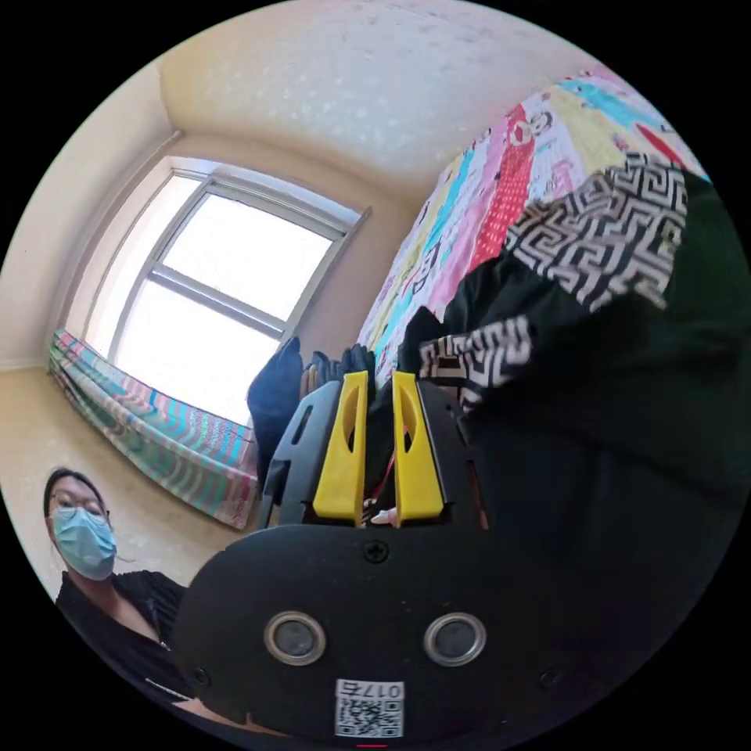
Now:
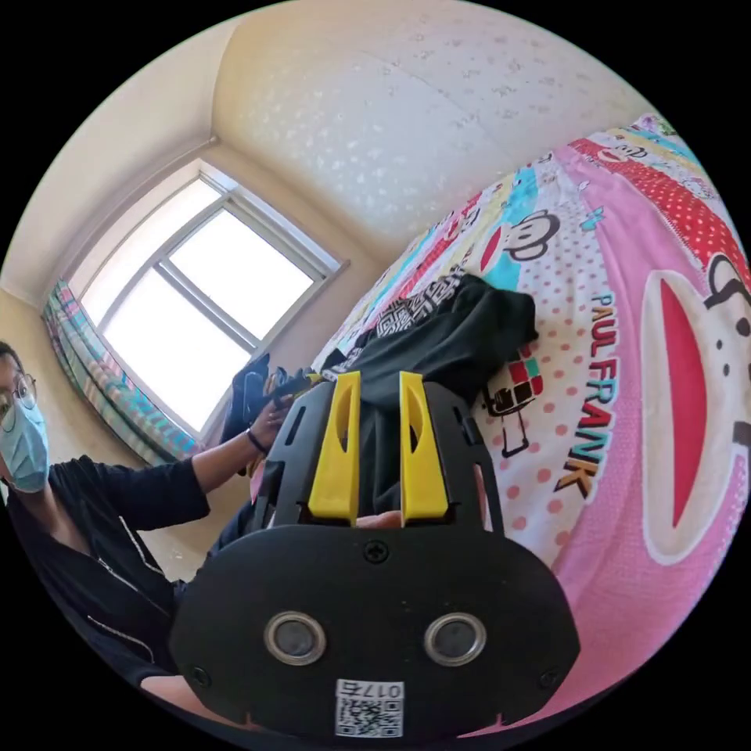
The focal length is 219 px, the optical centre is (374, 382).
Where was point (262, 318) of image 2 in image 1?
[284, 297]
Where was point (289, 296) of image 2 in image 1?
[307, 264]
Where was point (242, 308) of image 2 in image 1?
[256, 292]
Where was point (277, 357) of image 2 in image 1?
[308, 339]
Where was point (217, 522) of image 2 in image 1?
hidden
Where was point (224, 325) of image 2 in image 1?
[240, 315]
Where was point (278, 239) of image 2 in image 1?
[279, 206]
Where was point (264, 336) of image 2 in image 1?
[289, 317]
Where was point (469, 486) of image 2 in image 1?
on the gripper
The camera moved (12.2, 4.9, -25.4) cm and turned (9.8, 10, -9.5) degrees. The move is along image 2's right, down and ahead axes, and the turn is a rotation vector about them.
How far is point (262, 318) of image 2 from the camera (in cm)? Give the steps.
Match in image 1: (284, 297)
Lens distortion: too large to triangulate
Depth by eye ≈ 149.4 cm
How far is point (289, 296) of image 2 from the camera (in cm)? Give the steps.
Match in image 1: (307, 264)
Lens distortion: too large to triangulate
Depth by eye ≈ 158.9 cm
